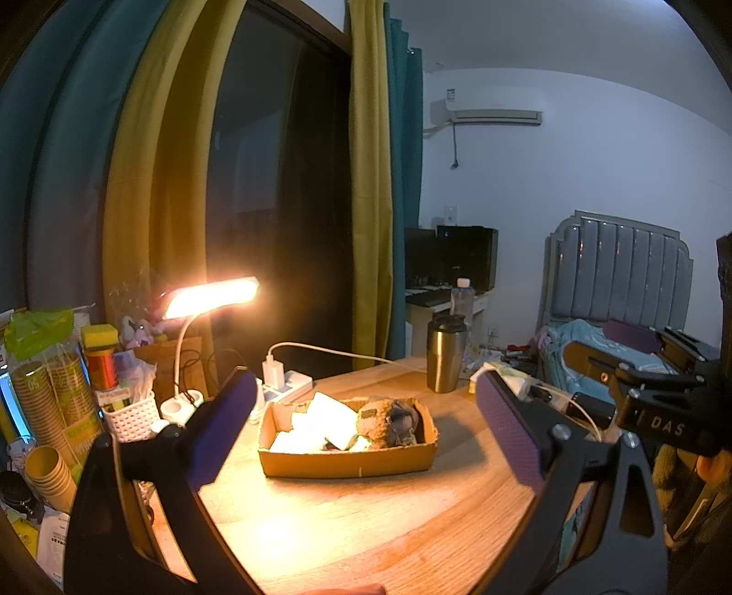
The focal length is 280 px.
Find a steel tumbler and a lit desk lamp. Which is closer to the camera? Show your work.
Steel tumbler: at (446, 353), depth ≈ 56.5 cm
Lit desk lamp: at (211, 298), depth ≈ 30.3 cm
Compare the depths: 30.3 < 56.5
Closer: lit desk lamp
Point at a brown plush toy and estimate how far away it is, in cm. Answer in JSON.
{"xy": [384, 419], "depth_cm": 38.4}
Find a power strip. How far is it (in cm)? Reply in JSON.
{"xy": [290, 382], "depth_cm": 59.5}
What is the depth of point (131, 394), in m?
0.301
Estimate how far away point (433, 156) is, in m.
2.161
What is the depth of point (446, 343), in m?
0.560
